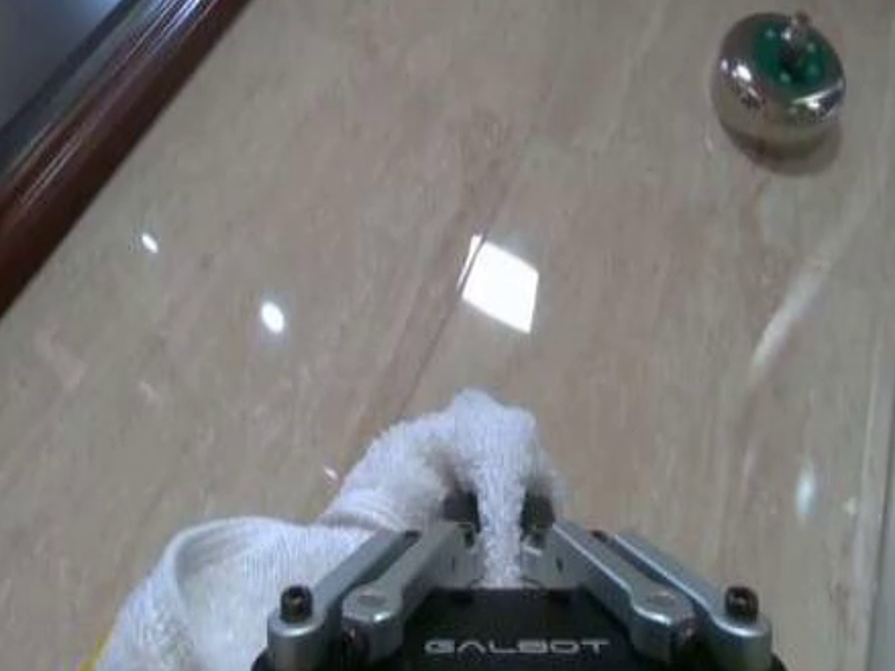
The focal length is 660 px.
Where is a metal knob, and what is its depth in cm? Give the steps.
Location: (777, 72)
Endpoints: (712, 82), (845, 82)
Span in the image = 845 - 712 = 133 px
Physical span ≈ 9.1 cm
Distance = focal length * physical span / span in the image = 660 * 9.1 / 133 = 45.2 cm
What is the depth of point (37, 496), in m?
0.353
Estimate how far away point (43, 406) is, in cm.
37.6
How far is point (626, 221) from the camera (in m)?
0.441
